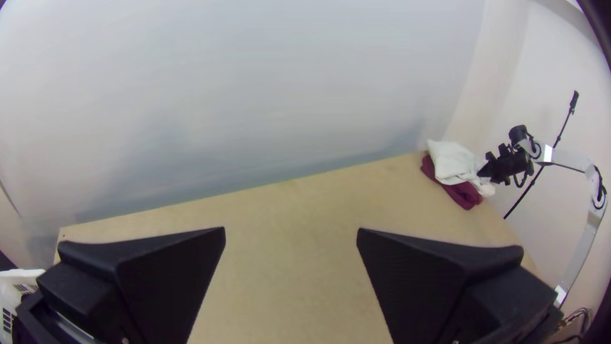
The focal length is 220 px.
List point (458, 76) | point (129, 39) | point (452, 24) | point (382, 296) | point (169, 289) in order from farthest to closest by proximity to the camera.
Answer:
point (458, 76) → point (452, 24) → point (129, 39) → point (382, 296) → point (169, 289)

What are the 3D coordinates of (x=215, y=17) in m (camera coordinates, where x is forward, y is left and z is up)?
(0.330, 0.167, 0.299)

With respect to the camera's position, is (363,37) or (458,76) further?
(458,76)

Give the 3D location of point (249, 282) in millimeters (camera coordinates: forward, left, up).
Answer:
(323, 89, -180)

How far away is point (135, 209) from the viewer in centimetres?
49.6

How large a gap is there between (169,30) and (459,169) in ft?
2.622

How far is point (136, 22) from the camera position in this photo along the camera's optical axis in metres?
0.254

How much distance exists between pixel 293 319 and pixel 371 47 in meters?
0.637

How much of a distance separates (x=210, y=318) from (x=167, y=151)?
15.07 inches

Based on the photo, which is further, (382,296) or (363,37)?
(363,37)

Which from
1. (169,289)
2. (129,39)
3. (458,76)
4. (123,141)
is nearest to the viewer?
(169,289)

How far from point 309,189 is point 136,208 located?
1.599ft

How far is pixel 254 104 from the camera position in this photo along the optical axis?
1.622 ft

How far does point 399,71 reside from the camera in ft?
2.012

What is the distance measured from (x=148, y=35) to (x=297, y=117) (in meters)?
0.413

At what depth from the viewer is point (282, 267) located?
13.96 inches

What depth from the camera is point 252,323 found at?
0.889 feet

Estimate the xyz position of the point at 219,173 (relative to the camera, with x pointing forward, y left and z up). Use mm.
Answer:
(568, 228, -4)

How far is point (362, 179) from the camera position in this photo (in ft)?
1.838

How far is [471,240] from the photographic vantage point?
0.443 metres

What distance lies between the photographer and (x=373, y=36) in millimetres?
497

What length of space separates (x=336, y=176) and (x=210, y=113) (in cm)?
33.4

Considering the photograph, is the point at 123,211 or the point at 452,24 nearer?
the point at 123,211
